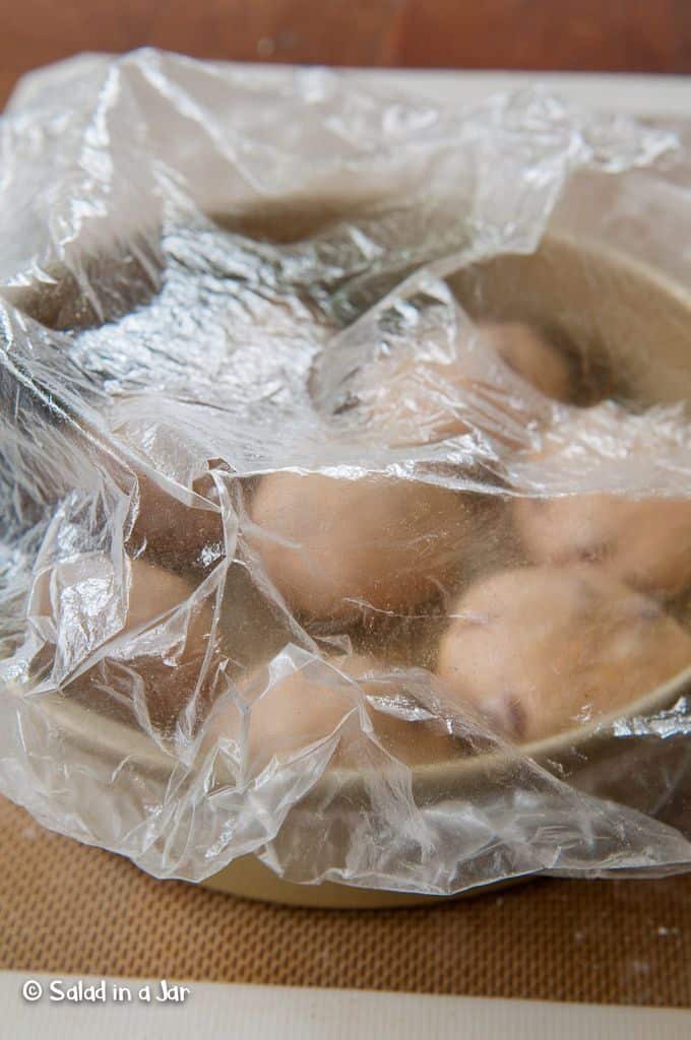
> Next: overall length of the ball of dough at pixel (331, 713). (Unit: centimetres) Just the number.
6.6
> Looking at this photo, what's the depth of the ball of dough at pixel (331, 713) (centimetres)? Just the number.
43.4
